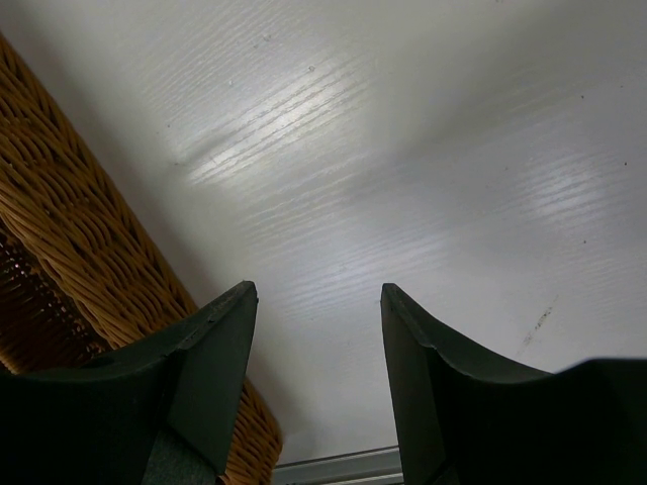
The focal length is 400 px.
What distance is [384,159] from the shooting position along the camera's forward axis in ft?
0.64

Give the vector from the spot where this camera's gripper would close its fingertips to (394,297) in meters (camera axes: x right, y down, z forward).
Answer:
(0.025, -0.001, -0.025)

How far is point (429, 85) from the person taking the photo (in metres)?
0.18

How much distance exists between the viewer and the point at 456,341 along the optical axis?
8.9 centimetres

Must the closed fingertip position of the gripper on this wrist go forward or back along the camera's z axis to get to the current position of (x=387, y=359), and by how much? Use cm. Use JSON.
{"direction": "back", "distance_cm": 1.9}

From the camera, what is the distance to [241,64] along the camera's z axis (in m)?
0.19

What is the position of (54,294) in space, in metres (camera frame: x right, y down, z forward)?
(-0.196, 0.039, 0.277)

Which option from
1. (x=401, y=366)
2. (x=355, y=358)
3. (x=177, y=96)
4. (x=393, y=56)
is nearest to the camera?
(x=401, y=366)

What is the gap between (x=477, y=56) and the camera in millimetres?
168

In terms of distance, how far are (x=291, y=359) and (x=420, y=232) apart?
0.13 meters

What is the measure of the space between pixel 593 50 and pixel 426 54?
6.6cm

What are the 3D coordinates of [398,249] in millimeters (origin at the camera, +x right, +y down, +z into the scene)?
(36, 5, 216)

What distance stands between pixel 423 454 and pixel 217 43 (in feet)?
0.62

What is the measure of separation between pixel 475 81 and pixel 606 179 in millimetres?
75

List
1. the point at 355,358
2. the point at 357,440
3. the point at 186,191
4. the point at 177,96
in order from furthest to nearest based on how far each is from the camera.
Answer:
1. the point at 357,440
2. the point at 355,358
3. the point at 186,191
4. the point at 177,96

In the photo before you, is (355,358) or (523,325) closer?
(523,325)

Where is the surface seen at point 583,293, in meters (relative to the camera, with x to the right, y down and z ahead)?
(0.131, 0.028, 0.205)

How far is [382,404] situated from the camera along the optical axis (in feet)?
0.89

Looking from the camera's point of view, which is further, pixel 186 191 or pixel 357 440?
pixel 357 440

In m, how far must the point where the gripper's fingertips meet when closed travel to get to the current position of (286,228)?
0.08

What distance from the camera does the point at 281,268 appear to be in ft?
0.78

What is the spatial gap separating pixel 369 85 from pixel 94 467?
171 millimetres

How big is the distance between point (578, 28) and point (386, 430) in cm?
26.1

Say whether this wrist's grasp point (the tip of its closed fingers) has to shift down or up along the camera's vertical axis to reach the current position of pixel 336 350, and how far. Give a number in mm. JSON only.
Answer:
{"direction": "down", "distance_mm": 53}

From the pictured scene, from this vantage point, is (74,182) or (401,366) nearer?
(401,366)

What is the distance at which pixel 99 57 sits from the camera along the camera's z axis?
0.20 metres

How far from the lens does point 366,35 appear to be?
0.17 metres
